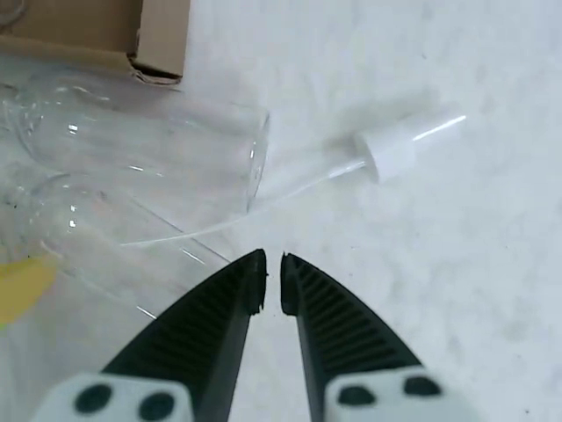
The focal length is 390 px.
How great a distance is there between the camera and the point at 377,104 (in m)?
0.18

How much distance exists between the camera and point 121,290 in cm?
19.7

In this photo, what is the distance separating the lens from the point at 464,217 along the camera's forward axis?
18.5cm

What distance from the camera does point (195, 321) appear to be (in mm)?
102

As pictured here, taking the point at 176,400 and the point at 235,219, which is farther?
the point at 235,219

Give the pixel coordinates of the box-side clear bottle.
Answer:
(150, 145)

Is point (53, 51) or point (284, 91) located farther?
point (284, 91)

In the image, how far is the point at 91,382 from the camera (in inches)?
3.00

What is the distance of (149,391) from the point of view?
0.247 ft

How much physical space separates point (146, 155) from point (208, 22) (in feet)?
0.21

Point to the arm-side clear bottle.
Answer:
(106, 238)

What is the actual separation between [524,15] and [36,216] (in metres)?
0.24

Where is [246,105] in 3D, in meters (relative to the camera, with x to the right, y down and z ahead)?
(-0.020, -0.048, 0.180)

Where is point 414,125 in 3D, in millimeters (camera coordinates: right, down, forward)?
(56, -38, 176)

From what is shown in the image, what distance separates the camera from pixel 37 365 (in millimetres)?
205

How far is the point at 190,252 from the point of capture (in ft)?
0.63

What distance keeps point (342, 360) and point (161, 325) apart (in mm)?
46

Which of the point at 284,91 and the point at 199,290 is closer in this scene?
the point at 199,290

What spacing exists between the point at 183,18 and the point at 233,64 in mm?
28
